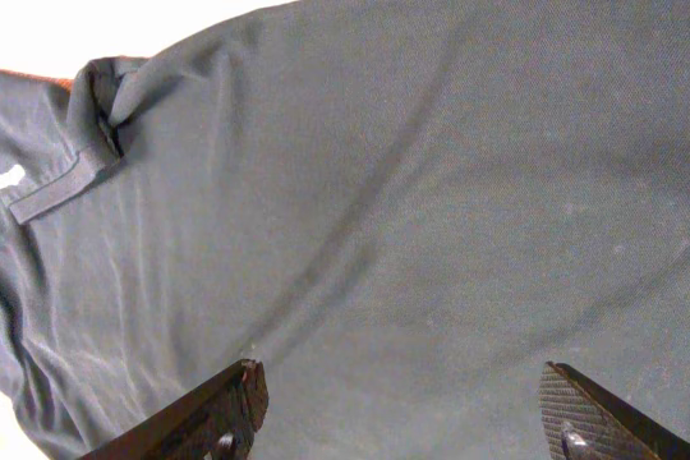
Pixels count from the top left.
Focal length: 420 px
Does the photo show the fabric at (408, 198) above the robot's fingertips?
Yes.
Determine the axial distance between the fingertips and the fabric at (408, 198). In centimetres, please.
12.4 centimetres.
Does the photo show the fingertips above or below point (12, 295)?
Below.
